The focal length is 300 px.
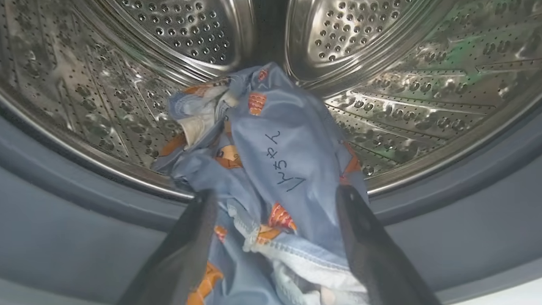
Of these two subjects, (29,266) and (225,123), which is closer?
(29,266)

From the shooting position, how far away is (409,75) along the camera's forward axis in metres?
0.387

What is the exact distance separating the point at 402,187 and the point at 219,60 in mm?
330

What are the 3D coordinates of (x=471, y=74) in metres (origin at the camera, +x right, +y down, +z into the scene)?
(0.225, -0.087, 0.319)

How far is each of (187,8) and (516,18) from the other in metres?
0.376

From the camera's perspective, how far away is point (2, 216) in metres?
0.123

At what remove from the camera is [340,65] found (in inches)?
17.63

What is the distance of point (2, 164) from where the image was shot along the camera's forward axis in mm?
134

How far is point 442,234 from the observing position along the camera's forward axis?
0.174 m

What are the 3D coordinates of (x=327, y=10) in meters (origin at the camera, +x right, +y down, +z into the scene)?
(0.077, -0.190, 0.397)

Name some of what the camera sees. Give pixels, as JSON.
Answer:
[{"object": "clothes", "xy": [267, 172]}]

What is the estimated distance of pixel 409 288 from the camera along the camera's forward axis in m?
0.059

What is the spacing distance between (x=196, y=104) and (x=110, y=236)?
149 mm

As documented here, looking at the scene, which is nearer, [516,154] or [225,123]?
[516,154]

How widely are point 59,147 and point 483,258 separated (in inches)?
9.53

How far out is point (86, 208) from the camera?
161 mm

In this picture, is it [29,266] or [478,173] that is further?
[478,173]

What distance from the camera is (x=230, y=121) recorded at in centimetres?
23.1
